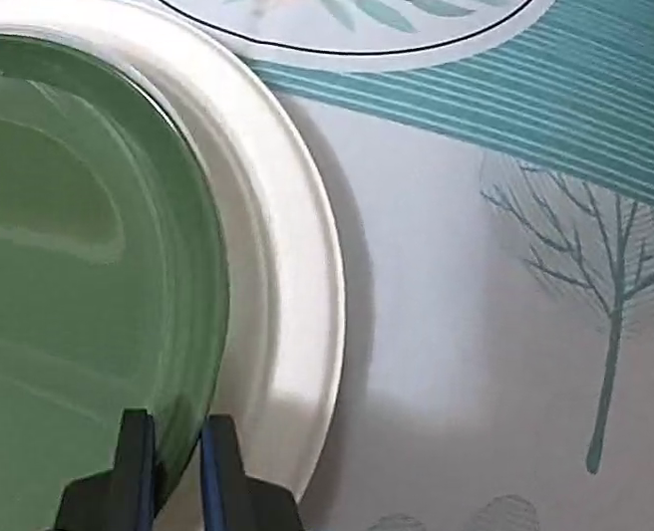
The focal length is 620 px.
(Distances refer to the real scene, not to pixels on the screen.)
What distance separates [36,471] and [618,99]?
0.21 meters

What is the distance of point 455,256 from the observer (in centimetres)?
17.6

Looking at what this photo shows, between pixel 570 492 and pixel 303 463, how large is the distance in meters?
0.08

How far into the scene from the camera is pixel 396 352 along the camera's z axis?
168 millimetres

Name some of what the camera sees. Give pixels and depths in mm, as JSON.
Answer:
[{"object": "white plate", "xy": [293, 234], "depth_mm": 156}]

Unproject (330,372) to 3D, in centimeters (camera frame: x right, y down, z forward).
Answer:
(0.1, 2.6, 14.7)

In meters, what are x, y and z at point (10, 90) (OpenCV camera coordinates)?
(-0.089, -0.052, 0.153)

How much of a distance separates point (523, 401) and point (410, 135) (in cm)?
8.6

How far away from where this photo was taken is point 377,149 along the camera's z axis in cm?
18.4

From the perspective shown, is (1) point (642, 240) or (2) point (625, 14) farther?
(2) point (625, 14)

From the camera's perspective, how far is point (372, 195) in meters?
0.18

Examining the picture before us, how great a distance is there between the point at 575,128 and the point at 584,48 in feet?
0.12

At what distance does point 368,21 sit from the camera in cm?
19.8

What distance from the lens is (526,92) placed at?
0.632 ft

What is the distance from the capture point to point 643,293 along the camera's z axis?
0.573ft

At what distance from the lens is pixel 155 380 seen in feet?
0.43

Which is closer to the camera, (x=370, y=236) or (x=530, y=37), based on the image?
(x=370, y=236)

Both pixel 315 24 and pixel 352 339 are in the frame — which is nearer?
pixel 352 339
